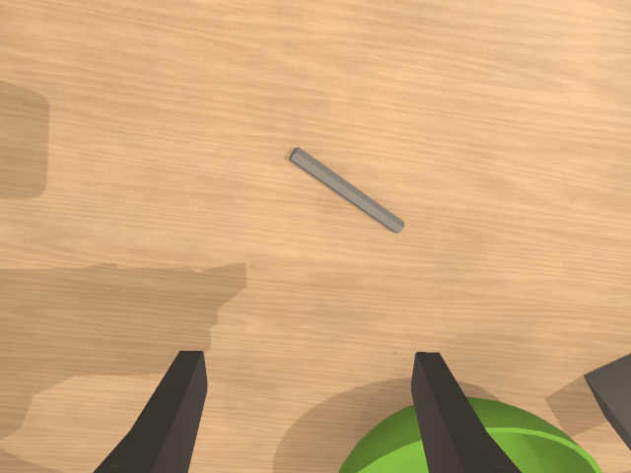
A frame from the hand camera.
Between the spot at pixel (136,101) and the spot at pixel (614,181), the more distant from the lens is the spot at pixel (614,181).
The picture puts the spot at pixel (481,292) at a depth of 0.230 m.
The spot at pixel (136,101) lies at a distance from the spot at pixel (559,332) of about 0.242 m.
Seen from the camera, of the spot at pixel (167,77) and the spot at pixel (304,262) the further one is the spot at pixel (304,262).
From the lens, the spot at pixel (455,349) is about 0.248 m away.
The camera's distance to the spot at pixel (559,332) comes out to 0.246 m.
